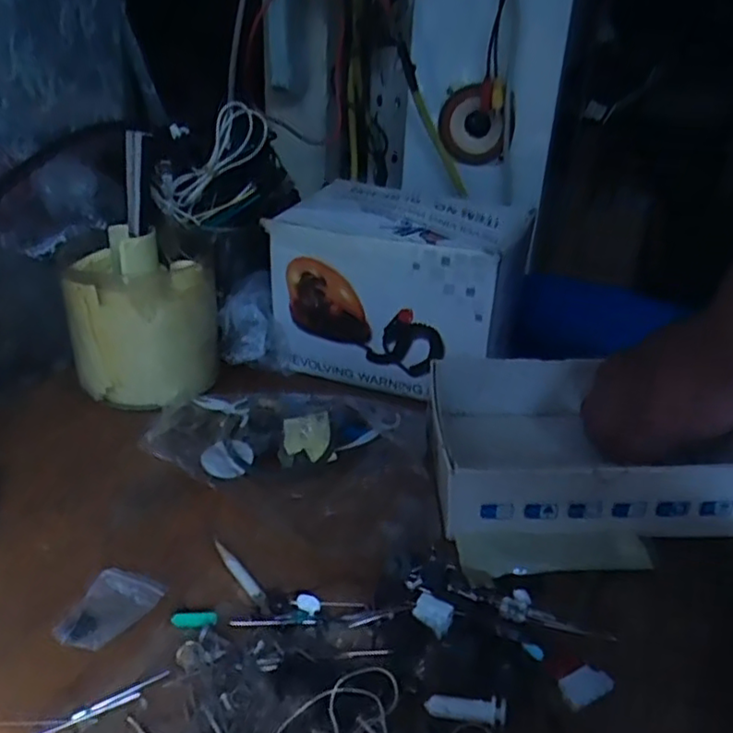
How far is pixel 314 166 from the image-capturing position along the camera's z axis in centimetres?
73.5

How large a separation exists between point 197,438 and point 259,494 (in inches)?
2.47

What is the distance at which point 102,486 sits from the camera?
0.46m

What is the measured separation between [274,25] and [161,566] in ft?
1.81

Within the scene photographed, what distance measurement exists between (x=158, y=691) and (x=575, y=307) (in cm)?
48.8

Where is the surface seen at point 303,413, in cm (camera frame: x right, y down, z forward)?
(-4.8, 3.6, 50.2)

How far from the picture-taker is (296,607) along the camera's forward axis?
14.70 inches

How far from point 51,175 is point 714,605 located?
0.67 metres

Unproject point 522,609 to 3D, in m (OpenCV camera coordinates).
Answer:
(0.090, 0.140, 0.377)

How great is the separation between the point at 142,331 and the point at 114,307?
2.8 cm

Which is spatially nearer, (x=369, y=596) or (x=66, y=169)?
(x=369, y=596)

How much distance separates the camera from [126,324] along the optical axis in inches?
20.36

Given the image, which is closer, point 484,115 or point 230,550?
point 230,550

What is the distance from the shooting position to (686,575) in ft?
1.33

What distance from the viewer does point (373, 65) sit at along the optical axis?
69.6 cm

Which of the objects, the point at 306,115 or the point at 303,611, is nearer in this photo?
the point at 303,611

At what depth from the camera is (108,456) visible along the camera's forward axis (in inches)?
19.32

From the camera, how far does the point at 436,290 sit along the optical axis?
1.707 ft

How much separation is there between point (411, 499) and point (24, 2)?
23.66 inches

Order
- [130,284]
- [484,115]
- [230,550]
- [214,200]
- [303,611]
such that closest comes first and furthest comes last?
[303,611] < [230,550] < [130,284] < [214,200] < [484,115]

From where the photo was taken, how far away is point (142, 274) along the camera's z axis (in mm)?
527

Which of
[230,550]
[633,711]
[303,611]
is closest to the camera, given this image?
[633,711]

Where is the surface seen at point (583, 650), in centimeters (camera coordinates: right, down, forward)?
(11.8, 15.4, 35.5)
